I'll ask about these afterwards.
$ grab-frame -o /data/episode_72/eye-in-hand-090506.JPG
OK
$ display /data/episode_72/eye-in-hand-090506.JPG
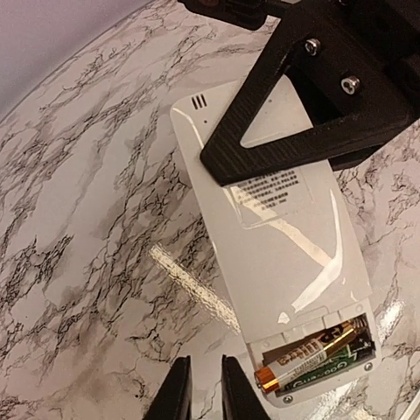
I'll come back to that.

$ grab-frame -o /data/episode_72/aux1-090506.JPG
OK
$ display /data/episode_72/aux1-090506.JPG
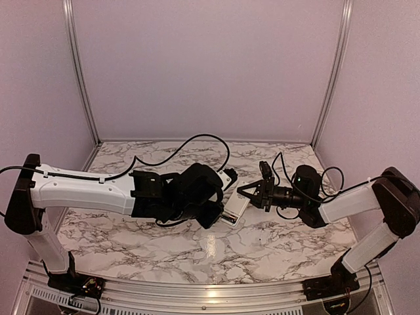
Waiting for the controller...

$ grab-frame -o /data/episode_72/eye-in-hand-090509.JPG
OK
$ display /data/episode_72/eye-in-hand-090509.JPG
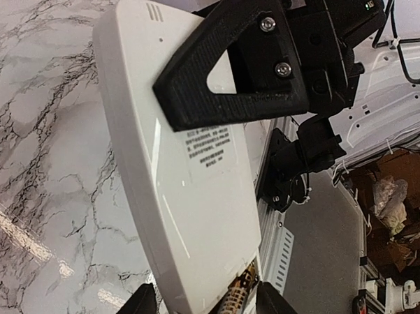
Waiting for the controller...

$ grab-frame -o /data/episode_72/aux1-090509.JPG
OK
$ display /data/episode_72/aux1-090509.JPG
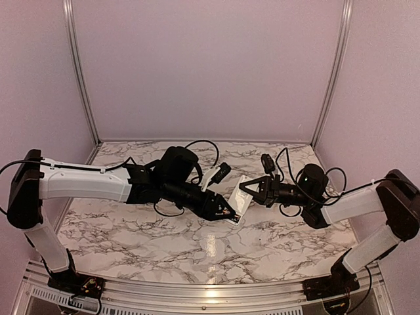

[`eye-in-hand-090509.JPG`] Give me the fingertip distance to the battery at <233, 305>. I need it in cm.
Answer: 1.5 centimetres in a straight line.
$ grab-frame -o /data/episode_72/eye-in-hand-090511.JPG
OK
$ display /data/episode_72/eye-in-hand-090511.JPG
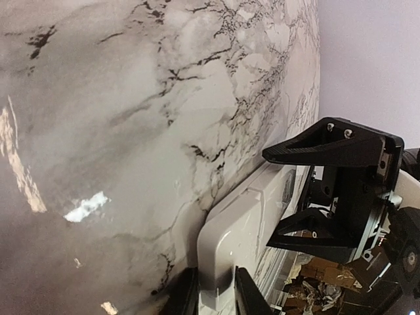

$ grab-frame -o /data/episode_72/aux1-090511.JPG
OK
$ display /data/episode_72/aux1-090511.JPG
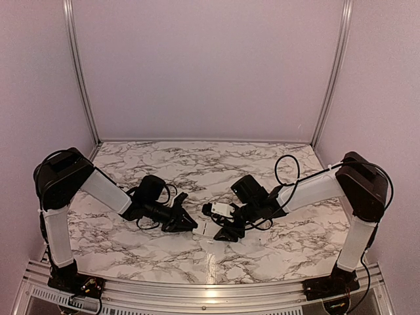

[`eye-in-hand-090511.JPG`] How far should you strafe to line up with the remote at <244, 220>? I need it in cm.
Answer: Around 1.2 centimetres to the right.
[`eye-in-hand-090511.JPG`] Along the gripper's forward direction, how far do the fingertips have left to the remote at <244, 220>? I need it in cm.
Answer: About 1.3 centimetres.
